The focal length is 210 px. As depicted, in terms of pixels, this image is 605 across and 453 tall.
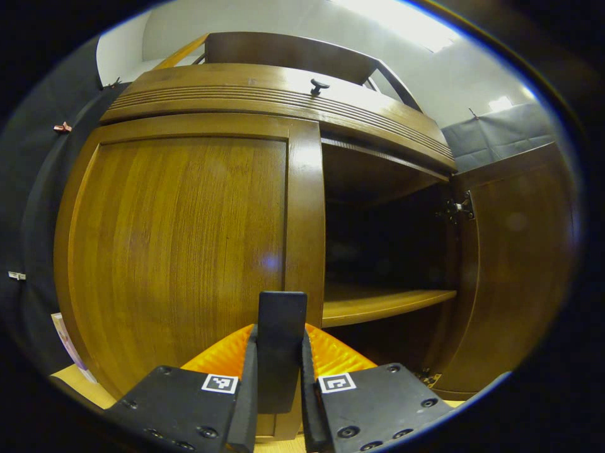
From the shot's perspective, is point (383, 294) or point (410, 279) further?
point (410, 279)

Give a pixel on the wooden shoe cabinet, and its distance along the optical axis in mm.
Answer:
(278, 94), 185 mm

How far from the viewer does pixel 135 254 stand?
0.118m

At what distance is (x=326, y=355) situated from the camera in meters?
0.089

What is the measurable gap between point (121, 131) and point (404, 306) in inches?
16.73

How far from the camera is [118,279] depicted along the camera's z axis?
4.26 inches

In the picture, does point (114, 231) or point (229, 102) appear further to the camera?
point (229, 102)

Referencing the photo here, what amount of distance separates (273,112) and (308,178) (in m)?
0.093

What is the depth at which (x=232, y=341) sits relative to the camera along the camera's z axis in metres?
0.100

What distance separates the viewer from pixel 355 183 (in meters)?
0.331

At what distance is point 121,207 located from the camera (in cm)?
11.8

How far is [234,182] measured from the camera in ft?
0.493

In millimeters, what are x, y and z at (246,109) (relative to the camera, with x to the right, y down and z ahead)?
(-52, -136, 167)

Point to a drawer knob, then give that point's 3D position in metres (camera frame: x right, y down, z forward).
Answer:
[319, 85], at (0.029, -0.200, 0.193)

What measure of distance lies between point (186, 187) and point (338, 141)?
16.8cm

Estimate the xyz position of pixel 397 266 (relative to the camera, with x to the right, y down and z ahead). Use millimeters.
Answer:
(219, 100, 414)

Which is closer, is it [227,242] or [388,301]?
[227,242]

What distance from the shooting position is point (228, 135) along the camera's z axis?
0.506 ft

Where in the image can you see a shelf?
(386, 302)

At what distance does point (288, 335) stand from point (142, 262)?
12.6 cm
